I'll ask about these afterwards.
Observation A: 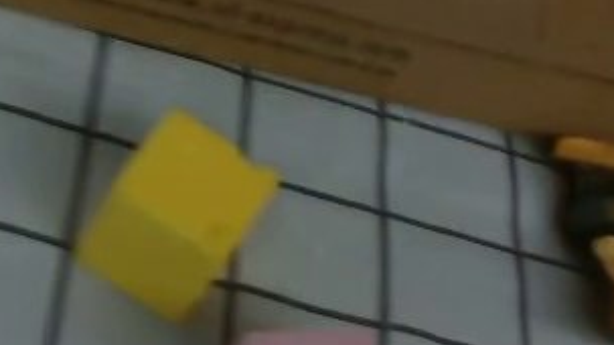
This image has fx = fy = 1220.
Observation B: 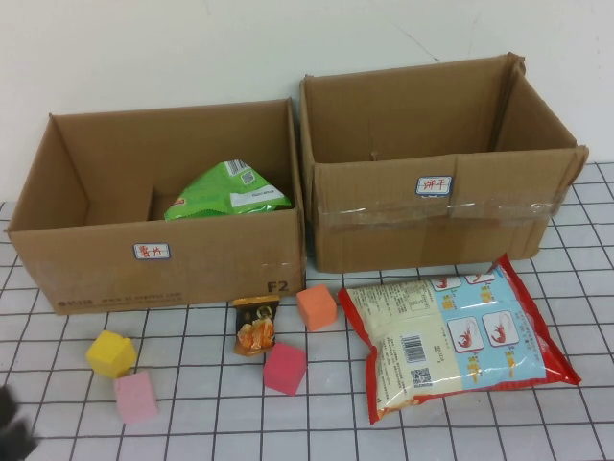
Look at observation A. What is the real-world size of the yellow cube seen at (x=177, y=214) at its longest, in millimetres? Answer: About 50mm.
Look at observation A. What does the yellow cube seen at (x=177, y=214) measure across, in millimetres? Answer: About 36mm.
